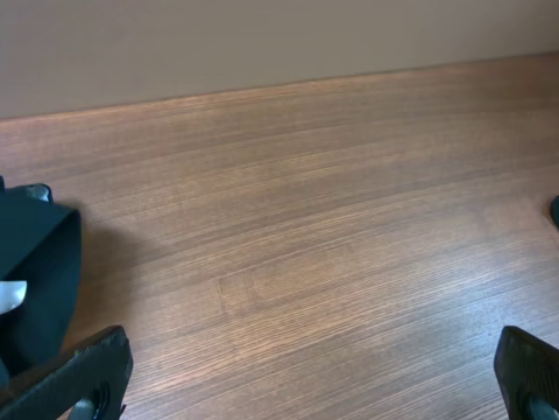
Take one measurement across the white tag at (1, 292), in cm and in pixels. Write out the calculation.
Real span: about 2.6 cm
Endpoints: (1, 281), (3, 313)
Span in the image = sqrt((3 - 1)^2 + (313 - 281)^2) = 32 px
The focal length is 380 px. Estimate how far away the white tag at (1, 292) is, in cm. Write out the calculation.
Depth = focal length * real span / span in the image = 380 * 2.6 / 32 = 30.9 cm
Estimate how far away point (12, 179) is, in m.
0.44
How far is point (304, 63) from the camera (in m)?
0.57
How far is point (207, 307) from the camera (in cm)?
41.7
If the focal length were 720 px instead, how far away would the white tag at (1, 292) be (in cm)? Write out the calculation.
Depth = focal length * real span / span in the image = 720 * 2.6 / 32 = 58.5 cm
